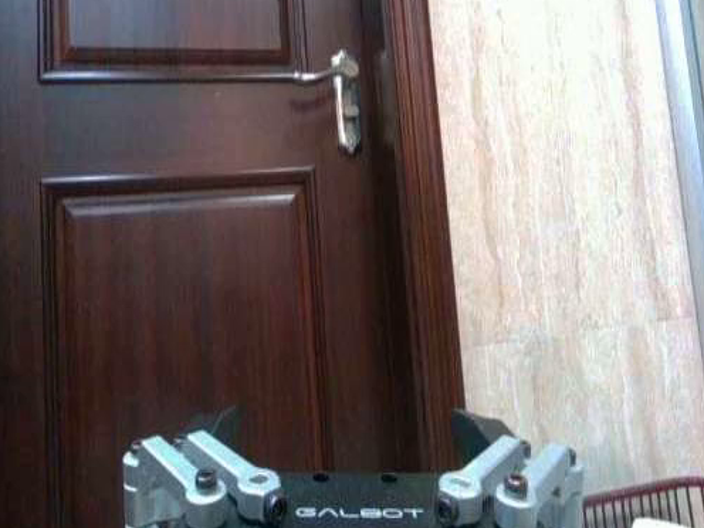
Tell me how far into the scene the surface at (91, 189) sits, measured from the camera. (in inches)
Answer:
Around 29 inches.
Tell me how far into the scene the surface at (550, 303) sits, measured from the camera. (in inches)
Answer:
Around 33 inches.
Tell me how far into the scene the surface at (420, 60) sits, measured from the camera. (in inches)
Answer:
Around 31 inches.
